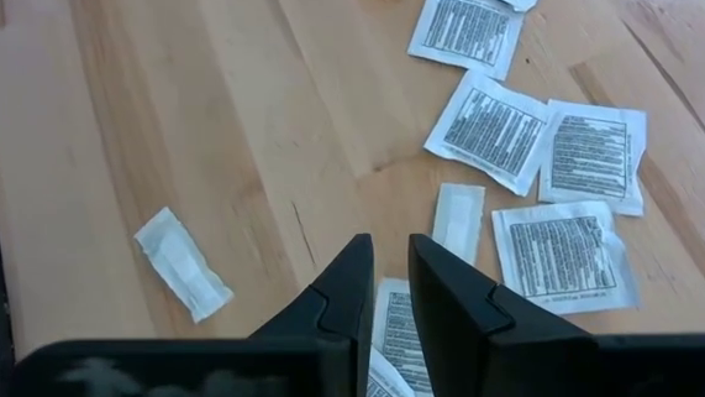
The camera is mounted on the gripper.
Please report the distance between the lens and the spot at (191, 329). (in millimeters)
193 mm
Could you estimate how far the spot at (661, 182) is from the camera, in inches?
7.6 in
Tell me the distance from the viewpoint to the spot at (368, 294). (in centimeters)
7.9 cm
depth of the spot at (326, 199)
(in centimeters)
20.5 cm
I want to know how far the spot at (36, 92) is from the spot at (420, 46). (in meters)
0.224 m
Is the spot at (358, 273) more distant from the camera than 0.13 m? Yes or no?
no
